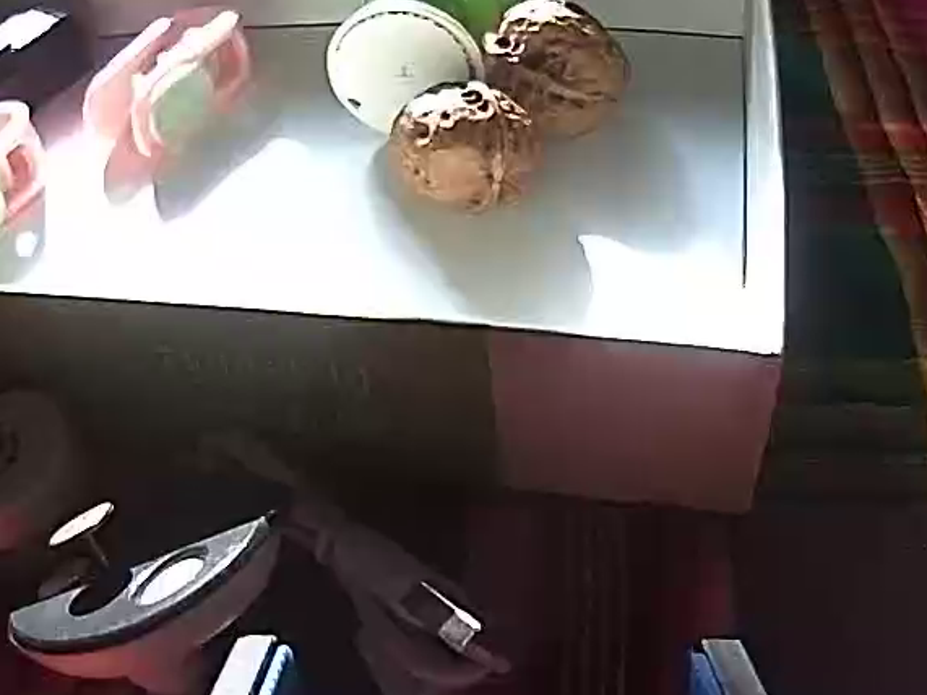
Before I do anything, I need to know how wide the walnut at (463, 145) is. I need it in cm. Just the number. 2.8
